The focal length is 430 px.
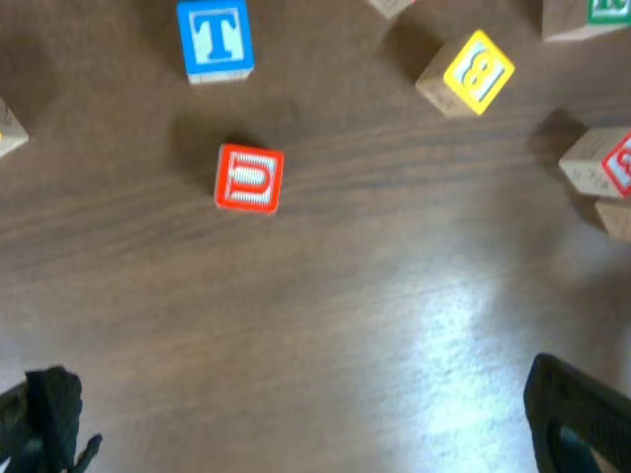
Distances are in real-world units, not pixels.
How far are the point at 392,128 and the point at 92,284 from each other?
0.189 m

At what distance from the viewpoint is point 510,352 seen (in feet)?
0.998

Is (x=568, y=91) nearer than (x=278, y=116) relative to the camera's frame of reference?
No

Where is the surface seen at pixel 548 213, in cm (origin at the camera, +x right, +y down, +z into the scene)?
(15.3, -1.5, 28.9)

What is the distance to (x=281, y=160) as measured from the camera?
207 mm

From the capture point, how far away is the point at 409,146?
0.835ft

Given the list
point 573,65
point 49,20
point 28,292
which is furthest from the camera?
point 573,65

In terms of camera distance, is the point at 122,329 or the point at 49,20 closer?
the point at 49,20

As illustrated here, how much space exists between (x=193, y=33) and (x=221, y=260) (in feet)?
0.385

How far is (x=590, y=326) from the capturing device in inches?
12.50

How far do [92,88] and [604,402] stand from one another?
23.1cm

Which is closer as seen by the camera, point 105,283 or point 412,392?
point 105,283

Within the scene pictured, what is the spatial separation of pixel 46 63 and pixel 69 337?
14.3 centimetres

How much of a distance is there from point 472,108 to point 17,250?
248 millimetres

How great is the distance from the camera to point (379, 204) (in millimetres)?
257

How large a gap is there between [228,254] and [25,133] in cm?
11.8

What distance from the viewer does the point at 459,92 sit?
22.3 centimetres

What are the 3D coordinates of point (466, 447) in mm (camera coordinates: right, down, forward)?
(108, 152, 312)

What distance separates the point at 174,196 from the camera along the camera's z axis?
0.227 meters

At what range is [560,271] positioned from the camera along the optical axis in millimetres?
301

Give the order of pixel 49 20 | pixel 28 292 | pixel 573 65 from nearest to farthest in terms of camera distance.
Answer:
pixel 49 20 < pixel 28 292 < pixel 573 65

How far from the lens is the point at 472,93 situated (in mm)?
225

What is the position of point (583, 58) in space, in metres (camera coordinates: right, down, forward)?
(0.165, -0.110, 0.272)
